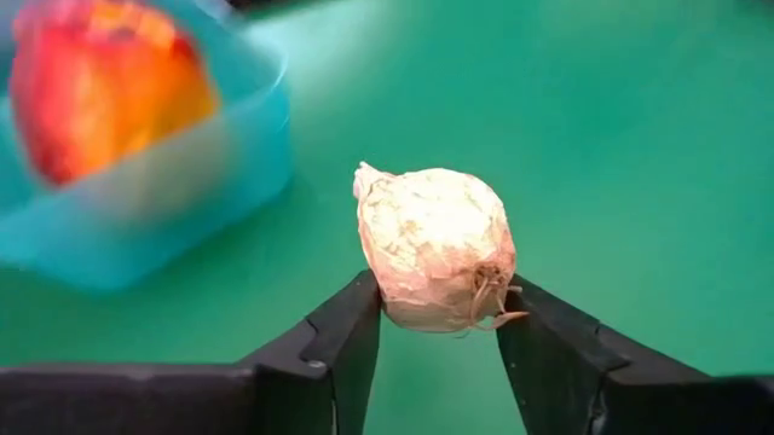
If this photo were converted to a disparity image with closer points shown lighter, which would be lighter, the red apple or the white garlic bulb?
the white garlic bulb

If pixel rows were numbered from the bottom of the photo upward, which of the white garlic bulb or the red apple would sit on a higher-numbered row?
the red apple

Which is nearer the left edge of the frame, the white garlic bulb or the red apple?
the red apple

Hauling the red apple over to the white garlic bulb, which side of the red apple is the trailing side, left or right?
left

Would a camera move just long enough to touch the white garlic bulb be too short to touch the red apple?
yes

